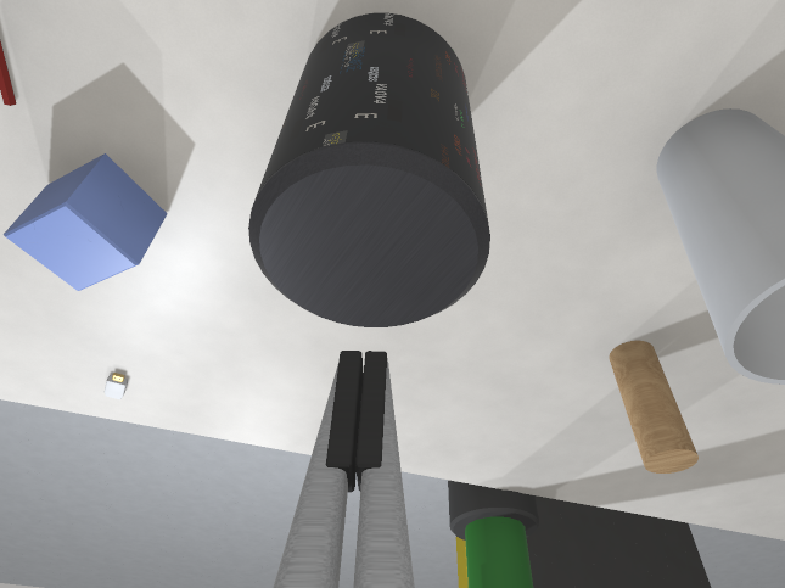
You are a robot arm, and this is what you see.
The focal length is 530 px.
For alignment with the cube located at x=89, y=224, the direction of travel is left.
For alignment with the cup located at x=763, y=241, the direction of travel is right.
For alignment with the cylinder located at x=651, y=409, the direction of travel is right.
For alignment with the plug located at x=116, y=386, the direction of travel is left.
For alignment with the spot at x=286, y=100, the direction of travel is left.
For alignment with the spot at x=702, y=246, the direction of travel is right.
